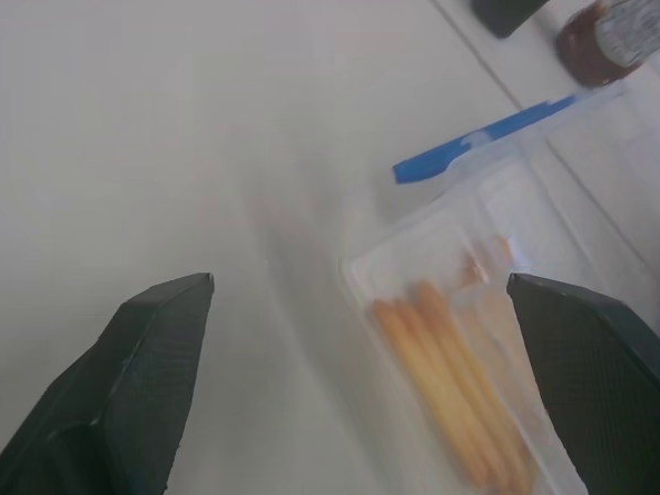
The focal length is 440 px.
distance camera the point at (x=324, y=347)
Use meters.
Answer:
Somewhere near 0.126m.
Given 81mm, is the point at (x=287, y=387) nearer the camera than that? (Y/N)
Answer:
N
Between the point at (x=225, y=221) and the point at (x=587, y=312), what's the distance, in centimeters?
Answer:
Roughly 9.3cm.
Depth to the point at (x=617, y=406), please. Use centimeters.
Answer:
Looks like 6.4cm.
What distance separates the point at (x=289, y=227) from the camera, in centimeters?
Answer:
The depth is 13.6cm.
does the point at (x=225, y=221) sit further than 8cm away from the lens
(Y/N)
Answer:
Y
